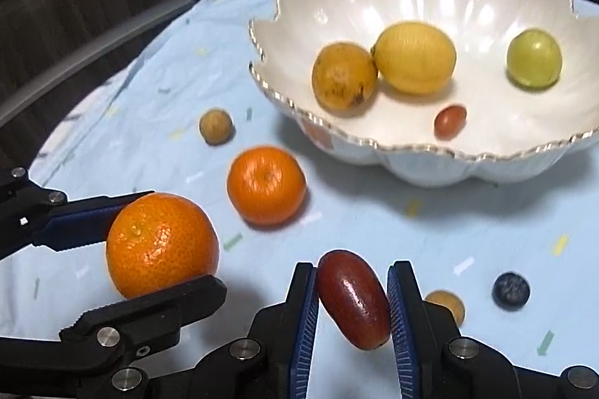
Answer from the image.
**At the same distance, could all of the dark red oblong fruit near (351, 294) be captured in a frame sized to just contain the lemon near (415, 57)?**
Yes

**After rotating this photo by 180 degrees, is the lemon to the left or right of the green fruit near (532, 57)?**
Right

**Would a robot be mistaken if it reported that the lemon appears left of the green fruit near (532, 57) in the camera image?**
No

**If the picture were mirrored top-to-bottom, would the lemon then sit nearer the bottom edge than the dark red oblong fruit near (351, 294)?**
Yes

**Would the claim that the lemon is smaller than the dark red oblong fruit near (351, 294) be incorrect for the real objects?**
Yes

